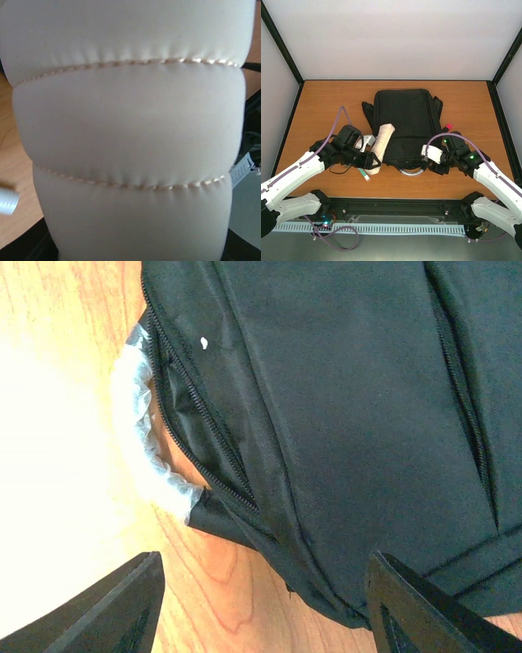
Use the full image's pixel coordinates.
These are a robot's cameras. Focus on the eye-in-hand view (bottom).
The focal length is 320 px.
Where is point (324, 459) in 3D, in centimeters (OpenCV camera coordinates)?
(2.8, 0.2, 14.2)

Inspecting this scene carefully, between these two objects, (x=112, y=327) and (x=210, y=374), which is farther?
(x=112, y=327)

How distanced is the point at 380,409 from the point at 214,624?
0.15 metres

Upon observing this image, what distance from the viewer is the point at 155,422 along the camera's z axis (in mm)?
188

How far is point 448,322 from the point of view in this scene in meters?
0.17

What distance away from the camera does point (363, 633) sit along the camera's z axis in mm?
200

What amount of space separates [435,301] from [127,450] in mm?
182

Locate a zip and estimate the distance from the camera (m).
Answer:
[201,408], 0.157 m

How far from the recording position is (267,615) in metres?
0.19

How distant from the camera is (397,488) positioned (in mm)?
151

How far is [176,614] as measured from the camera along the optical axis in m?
0.18

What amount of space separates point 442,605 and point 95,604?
0.220 ft

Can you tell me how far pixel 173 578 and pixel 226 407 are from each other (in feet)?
0.33

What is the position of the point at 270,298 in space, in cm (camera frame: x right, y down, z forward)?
(0.4, -7.0, 14.1)

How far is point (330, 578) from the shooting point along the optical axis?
14.6cm

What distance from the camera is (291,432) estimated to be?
0.457 feet

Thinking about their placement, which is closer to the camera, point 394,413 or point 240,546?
point 394,413
